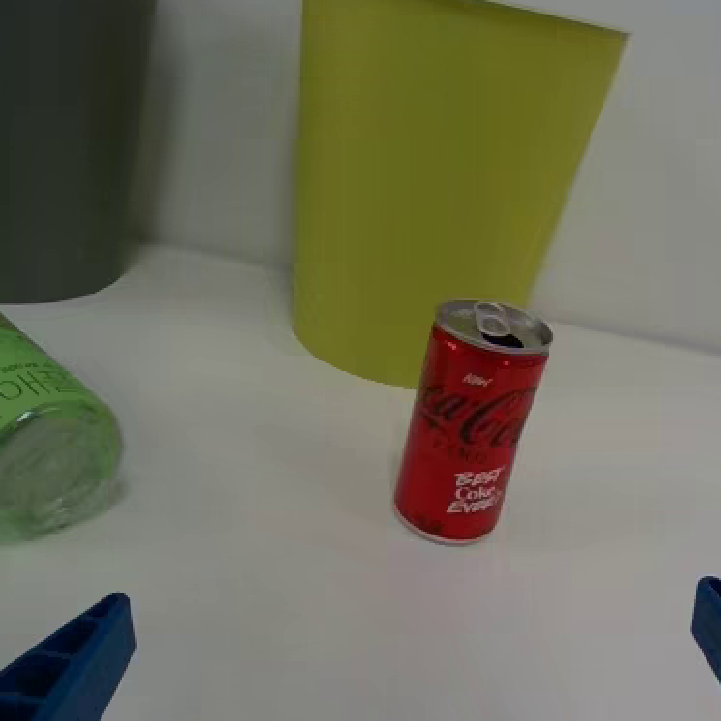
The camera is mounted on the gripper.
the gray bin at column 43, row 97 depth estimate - 43 centimeters.
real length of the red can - 11 centimeters.
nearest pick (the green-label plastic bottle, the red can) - The green-label plastic bottle.
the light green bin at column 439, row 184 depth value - 42 centimeters.
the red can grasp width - 5 centimeters.
